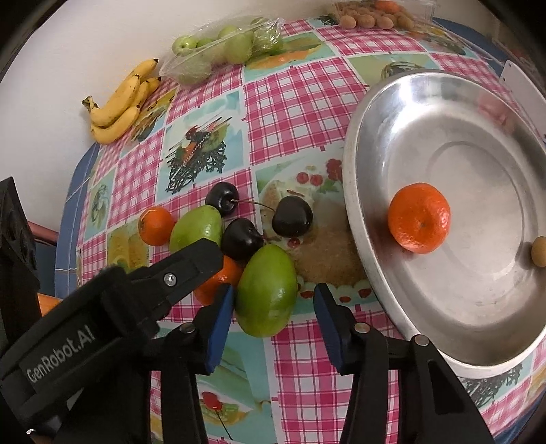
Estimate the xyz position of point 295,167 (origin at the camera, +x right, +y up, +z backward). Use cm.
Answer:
(1.8, 5.1, -15.4)

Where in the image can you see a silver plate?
(478, 355)

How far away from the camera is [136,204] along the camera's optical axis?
22.1cm

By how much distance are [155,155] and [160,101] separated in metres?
0.151

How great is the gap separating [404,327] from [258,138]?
17.9 centimetres

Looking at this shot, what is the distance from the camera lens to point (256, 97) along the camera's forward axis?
0.187m

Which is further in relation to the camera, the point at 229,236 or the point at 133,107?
the point at 133,107

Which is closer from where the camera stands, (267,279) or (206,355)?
(206,355)

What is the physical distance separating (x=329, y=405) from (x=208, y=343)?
0.106 meters

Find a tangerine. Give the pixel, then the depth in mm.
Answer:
(418, 217), 88 mm

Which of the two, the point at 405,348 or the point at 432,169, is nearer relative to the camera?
the point at 405,348

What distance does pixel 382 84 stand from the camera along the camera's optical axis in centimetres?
10.8

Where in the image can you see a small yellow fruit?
(540, 251)

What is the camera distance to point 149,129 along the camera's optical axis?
254mm

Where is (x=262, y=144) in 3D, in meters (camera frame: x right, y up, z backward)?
(-0.009, 0.078, -0.170)

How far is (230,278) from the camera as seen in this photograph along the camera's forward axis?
0.412 feet

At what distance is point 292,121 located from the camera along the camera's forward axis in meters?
0.165

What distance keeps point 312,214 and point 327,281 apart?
1.84 inches

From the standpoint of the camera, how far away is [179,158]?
0.682ft

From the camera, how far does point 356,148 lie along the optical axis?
0.107 meters
